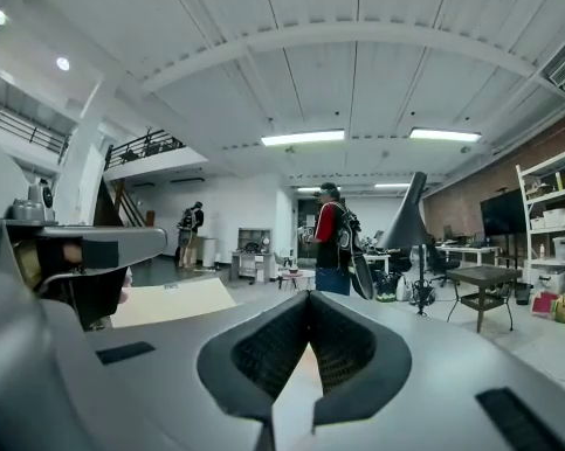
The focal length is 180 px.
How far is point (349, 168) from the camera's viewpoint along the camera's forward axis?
167.22 inches

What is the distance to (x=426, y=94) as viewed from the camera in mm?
1458

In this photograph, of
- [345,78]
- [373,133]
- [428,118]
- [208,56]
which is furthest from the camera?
[373,133]

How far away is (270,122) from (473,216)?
5.048m

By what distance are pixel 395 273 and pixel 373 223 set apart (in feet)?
8.743

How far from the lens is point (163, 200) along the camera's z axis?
5.187m

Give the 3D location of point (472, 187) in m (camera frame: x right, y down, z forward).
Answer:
(4.588, -0.836, 2.802)

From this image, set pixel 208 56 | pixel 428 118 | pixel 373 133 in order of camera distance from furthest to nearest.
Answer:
pixel 373 133
pixel 428 118
pixel 208 56

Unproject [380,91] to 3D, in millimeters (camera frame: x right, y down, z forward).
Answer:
(1197, -1698, 1652)

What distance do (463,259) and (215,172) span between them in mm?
7053

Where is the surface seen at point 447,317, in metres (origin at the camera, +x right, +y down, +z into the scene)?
(2.061, 1.275, 1.592)

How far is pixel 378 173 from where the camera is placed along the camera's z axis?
436.1 centimetres

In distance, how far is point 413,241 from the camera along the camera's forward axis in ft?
1.132

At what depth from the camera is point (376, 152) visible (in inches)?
126.79

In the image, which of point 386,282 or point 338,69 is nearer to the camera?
point 338,69

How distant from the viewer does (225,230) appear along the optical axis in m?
4.701

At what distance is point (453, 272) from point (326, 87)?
2.644 m

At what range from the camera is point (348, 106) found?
2051mm

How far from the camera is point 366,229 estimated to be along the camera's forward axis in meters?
4.983

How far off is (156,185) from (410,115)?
22.938 feet

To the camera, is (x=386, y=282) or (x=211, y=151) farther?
(x=211, y=151)

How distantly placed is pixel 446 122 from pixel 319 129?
2164mm

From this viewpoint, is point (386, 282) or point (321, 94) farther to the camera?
point (386, 282)
